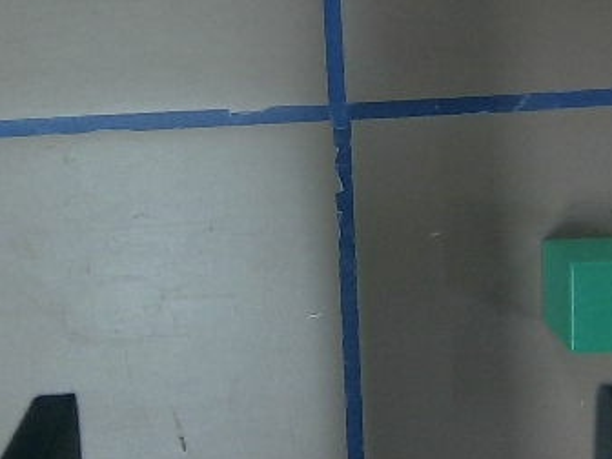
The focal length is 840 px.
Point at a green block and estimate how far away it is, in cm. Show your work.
Pixel: (601, 283)
Endpoints: (603, 239), (603, 352)
Apparent size = 352 − 239 = 113 px
True size ≈ 6.1 cm
Depth = focal length × true size / apparent size = 840 × 6.1 / 113 = 45.3 cm
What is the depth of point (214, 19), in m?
0.48
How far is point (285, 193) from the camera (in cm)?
48.7
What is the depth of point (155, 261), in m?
0.49
